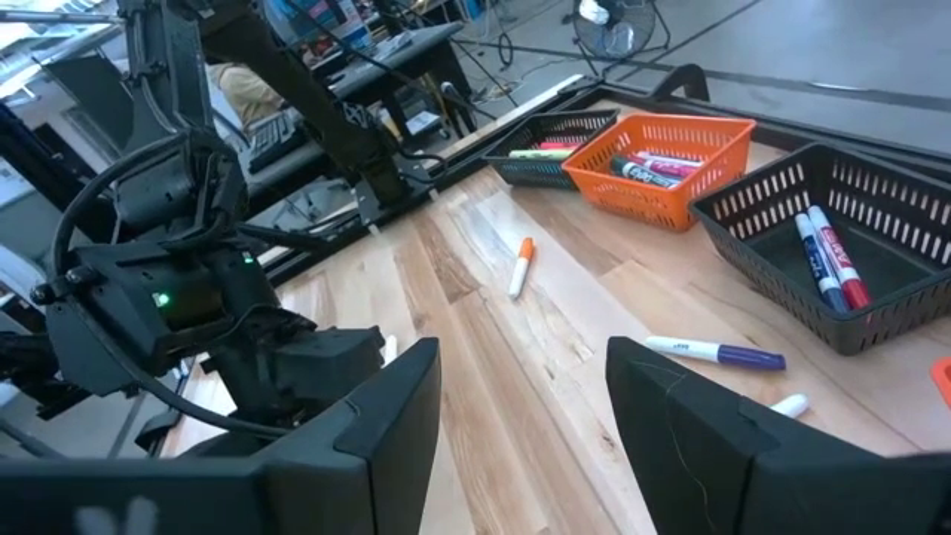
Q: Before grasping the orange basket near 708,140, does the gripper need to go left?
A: no
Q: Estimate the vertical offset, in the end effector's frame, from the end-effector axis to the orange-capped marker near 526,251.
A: 10.4 cm down
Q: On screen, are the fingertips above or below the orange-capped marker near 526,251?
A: below
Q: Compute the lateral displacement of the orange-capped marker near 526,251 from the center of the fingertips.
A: 4.0 cm to the right
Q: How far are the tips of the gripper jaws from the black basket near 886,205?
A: 34.3 cm
